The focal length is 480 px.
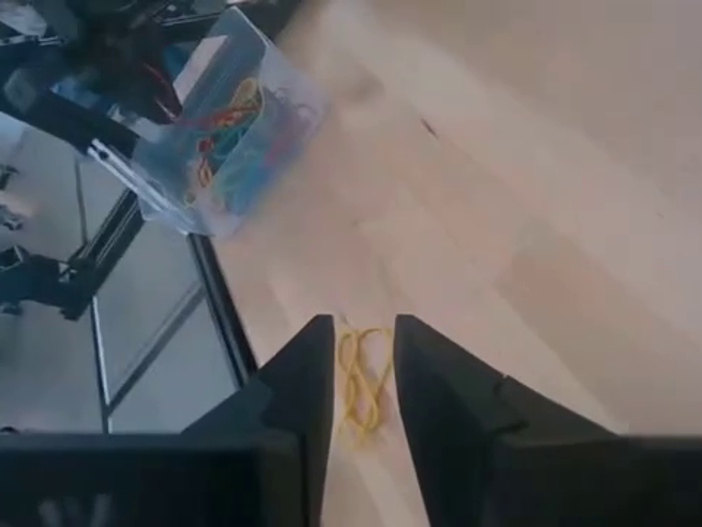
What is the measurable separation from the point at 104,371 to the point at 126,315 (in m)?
0.29

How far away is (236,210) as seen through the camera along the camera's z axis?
18.52 inches

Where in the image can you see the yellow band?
(361, 384)

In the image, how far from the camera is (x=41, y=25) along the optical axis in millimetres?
439

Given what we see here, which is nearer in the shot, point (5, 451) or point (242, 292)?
point (5, 451)

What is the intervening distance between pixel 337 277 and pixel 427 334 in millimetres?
276

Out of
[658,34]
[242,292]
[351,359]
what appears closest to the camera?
[658,34]

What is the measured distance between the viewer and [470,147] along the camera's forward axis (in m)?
0.33

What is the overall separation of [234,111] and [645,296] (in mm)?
381

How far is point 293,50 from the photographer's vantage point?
1.687ft

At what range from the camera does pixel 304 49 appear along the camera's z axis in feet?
1.64

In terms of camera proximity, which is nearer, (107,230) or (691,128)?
(691,128)

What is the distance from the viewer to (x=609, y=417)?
0.23 m

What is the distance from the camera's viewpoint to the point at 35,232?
3673 millimetres

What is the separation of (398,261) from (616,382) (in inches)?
5.92

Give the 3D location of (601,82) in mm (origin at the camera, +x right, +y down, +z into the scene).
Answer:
(143, -104, 280)

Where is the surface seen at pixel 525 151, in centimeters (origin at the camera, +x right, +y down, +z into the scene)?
(10.7, -6.9, 29.8)

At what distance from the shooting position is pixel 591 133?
27.4 cm
